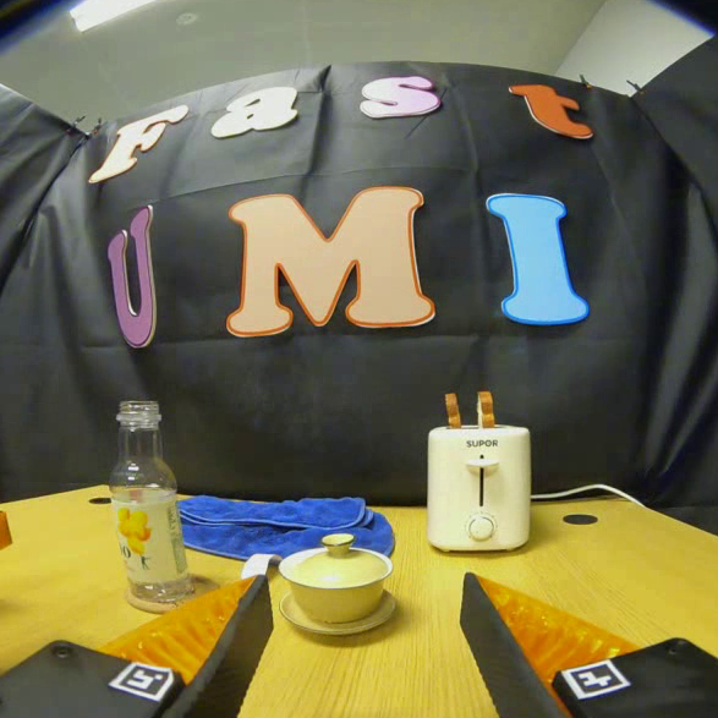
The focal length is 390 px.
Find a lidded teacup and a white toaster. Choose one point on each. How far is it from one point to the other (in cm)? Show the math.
Lidded teacup: pixel (336, 579), depth: about 26.6 cm
White toaster: pixel (480, 489), depth: about 44.6 cm
Difference across the image: about 15.9 cm
Depth difference = 44.6 - 26.6 = 18.0 cm
Total distance = sqrt(difference across the image^2 + depth difference^2) = sqrt(15.9^2 + 18.0^2) = 24.0 cm
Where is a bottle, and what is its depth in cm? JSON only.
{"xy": [149, 514], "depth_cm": 27.9}
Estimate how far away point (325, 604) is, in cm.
26.3
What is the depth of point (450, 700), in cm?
17.8
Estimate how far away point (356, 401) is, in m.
0.697
